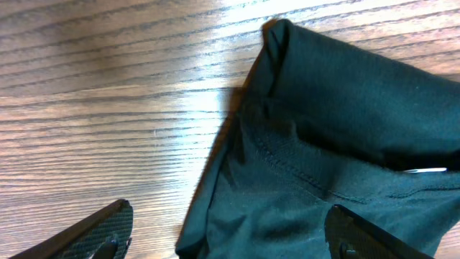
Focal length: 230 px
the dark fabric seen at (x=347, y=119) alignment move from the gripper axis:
right: 7cm, up: 2cm
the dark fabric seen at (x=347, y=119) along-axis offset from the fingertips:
5cm
